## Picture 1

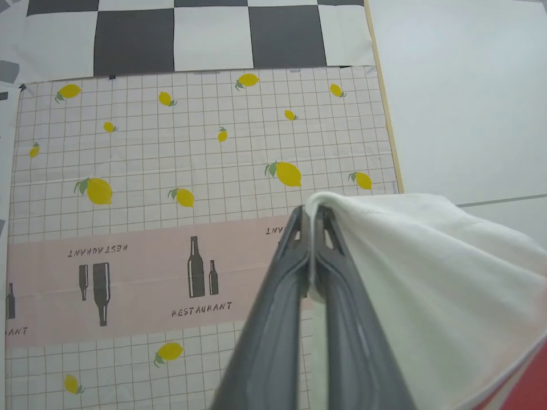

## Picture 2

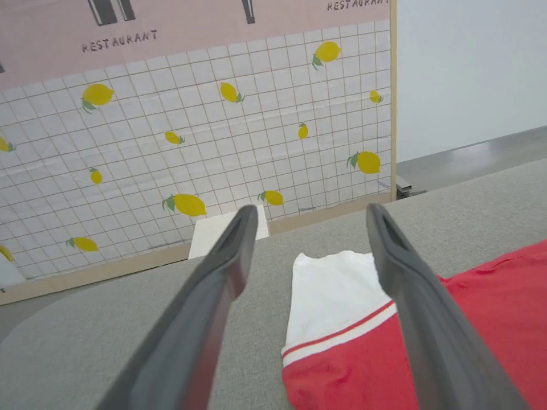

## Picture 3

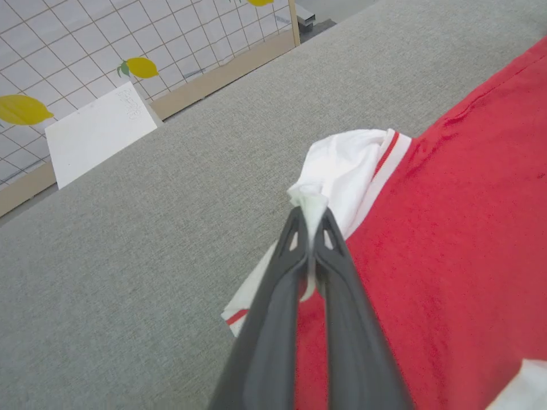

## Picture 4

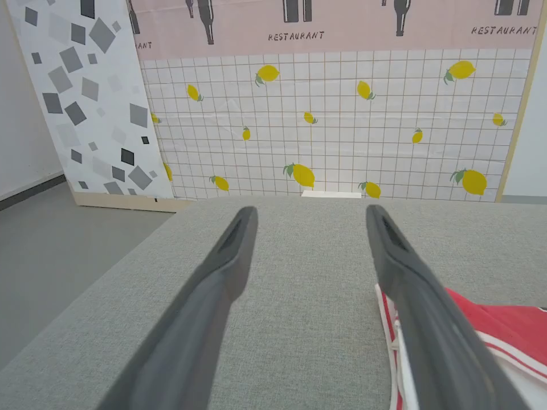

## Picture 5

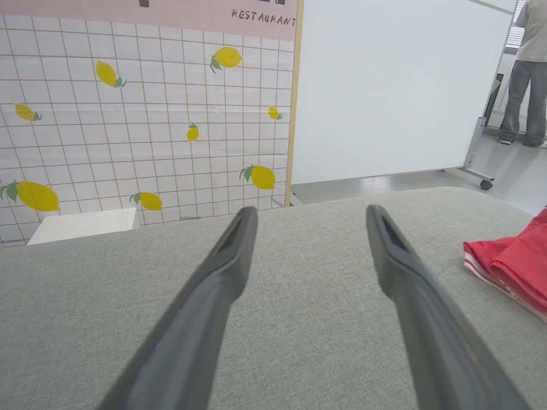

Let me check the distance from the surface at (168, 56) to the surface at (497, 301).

79.3 cm

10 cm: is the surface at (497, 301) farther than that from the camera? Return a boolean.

true

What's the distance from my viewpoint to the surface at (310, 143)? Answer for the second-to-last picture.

96.8 cm

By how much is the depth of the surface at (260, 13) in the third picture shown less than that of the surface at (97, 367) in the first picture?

13.3 cm

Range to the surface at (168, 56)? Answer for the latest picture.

68.6 cm

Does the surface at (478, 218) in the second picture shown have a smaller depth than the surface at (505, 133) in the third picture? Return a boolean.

false

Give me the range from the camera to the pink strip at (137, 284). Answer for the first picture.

88.3 cm

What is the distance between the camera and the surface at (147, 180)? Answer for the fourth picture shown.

125.4 cm

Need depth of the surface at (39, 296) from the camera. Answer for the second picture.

99.6 cm

